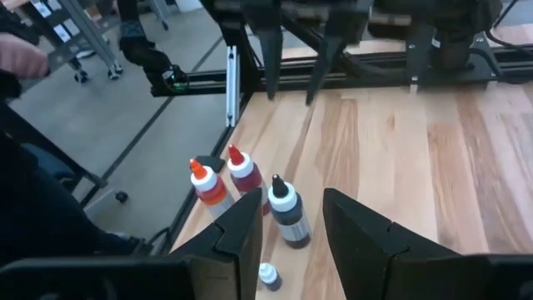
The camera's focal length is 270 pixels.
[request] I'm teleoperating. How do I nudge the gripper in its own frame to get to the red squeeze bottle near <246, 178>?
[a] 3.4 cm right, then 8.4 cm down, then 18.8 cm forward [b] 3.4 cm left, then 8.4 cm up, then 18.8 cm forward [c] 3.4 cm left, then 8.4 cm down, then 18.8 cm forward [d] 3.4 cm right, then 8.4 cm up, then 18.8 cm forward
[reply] c
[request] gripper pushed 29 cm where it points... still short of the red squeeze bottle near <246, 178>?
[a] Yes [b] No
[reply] b
